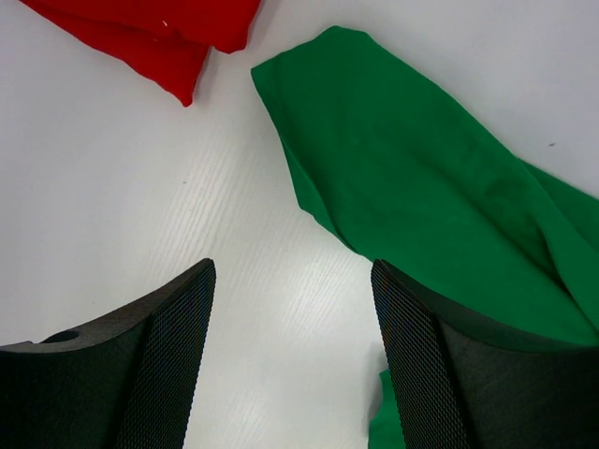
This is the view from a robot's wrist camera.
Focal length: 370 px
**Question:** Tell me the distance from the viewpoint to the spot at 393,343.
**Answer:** Roughly 12.2 cm

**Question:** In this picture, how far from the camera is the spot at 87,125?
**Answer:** Roughly 33.0 cm

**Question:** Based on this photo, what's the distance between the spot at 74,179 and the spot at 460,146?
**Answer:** Roughly 34.3 cm

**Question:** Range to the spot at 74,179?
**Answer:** Roughly 34.2 cm

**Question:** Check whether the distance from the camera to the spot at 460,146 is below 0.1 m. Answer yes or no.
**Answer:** No

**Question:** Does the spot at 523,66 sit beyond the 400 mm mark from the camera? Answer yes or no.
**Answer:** No

